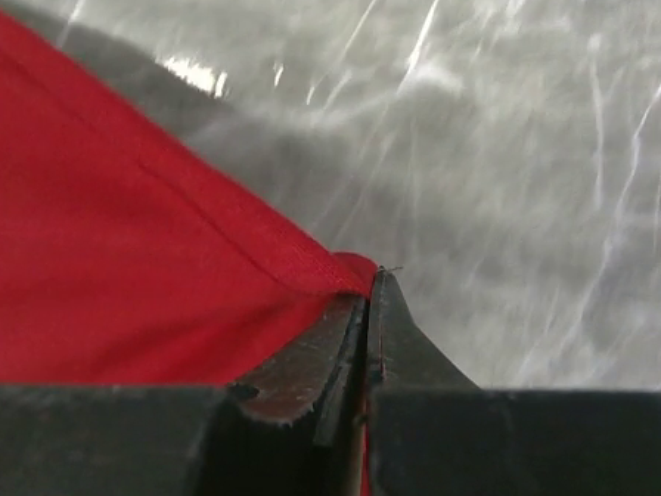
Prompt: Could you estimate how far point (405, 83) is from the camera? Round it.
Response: 8 in

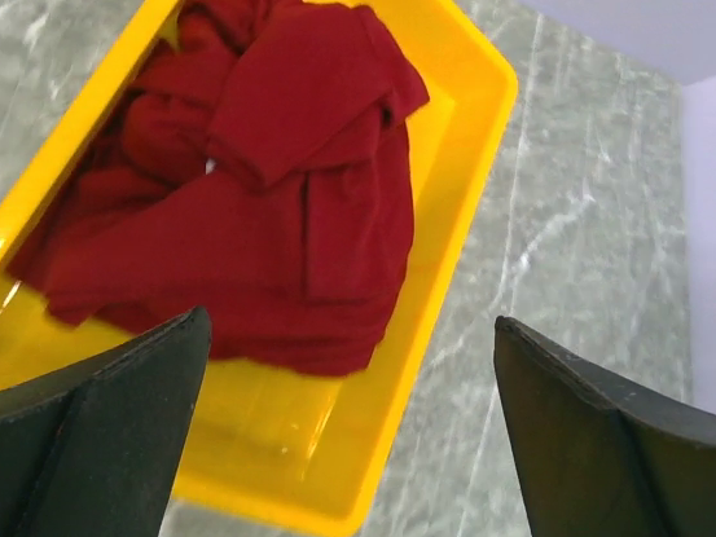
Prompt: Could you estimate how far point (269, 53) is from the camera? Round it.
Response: 11 in

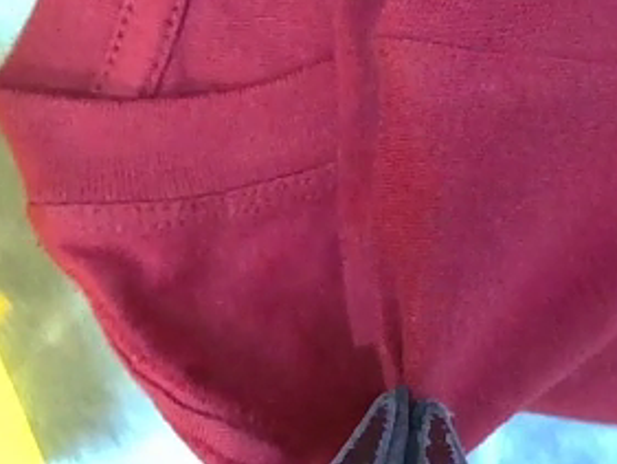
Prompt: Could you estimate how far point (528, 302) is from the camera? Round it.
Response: 6 in

